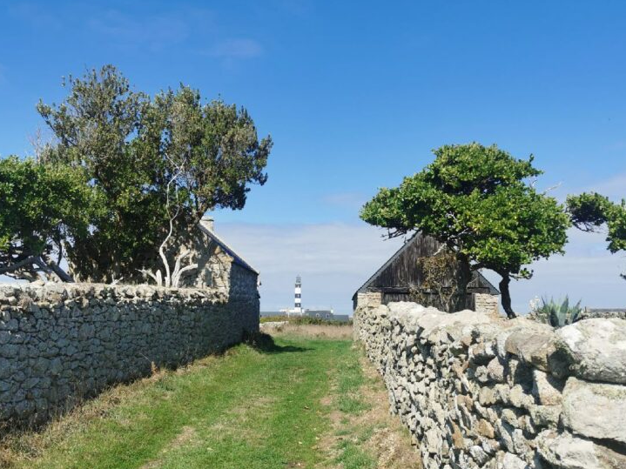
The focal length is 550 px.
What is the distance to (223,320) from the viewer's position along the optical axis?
23.1 m

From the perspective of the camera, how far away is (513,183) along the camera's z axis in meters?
20.3

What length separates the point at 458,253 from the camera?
20.8 metres

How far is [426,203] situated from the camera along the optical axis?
67.0 feet

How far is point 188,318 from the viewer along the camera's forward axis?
17907 millimetres

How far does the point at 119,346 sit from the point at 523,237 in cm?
1401

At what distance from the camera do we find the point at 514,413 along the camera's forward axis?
13.9 ft

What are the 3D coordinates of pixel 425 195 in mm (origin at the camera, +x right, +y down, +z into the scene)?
(4089, -1426, 20095)

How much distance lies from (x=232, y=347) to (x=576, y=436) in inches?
816

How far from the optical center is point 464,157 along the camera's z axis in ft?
66.2

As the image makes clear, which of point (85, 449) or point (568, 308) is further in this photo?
point (568, 308)

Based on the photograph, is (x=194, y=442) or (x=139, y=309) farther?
(x=139, y=309)

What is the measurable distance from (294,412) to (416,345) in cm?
430

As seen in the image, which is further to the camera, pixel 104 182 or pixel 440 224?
pixel 104 182

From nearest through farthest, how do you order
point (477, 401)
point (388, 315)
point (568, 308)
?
1. point (477, 401)
2. point (388, 315)
3. point (568, 308)

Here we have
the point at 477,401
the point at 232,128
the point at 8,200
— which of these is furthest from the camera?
the point at 232,128

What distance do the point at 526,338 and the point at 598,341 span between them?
87cm

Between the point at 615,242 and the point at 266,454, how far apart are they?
939 inches

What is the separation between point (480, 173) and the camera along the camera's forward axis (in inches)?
792

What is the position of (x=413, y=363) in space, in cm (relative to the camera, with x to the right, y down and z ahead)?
(159, 202, 867)

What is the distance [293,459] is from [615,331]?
21.7 ft

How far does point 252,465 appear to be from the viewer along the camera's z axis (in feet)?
27.5

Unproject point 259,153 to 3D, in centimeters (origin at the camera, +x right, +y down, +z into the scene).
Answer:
(-247, -371, 2539)
